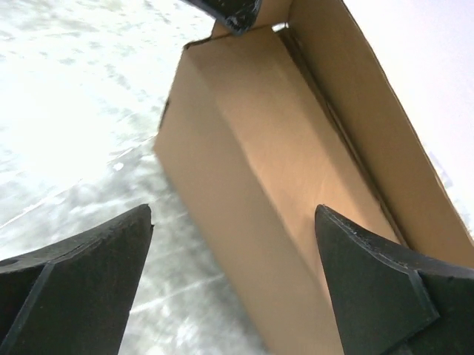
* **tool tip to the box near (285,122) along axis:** 45 mm
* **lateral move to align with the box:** right by 29 mm
